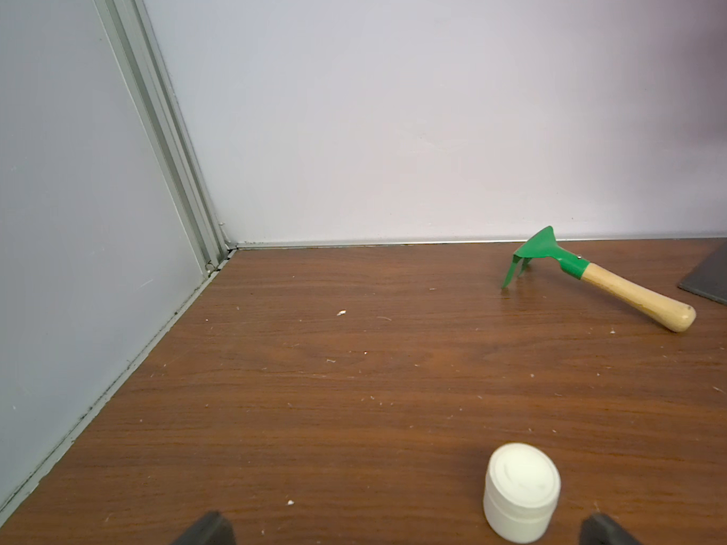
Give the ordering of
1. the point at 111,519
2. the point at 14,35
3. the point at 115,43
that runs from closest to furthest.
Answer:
the point at 111,519 → the point at 14,35 → the point at 115,43

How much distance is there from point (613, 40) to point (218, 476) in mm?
520

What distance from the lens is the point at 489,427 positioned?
0.224 metres

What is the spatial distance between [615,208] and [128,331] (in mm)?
587

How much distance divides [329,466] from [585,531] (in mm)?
167

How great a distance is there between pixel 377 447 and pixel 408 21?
39.9cm

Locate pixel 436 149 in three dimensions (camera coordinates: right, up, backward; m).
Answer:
(0.094, 0.141, -0.460)

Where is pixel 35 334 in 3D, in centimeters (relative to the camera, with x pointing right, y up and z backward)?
(-26.1, -4.8, -31.4)

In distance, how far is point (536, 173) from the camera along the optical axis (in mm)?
448

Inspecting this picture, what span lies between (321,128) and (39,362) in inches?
13.90

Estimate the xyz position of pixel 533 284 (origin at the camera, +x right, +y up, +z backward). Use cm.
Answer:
(17.8, -1.3, -35.7)

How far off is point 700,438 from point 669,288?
0.180 m

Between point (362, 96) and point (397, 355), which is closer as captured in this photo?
point (397, 355)

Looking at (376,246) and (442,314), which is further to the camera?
(376,246)

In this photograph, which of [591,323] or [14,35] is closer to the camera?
[591,323]

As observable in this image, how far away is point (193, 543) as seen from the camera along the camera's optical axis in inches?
3.12

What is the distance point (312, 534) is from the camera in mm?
185

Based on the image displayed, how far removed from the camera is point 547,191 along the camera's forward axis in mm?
454

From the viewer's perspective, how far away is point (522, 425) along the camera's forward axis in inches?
8.76

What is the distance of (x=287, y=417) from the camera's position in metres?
0.256

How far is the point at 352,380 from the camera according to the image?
0.911 feet

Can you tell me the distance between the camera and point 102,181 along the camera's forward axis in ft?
1.288

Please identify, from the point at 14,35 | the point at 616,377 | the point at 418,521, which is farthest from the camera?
the point at 14,35
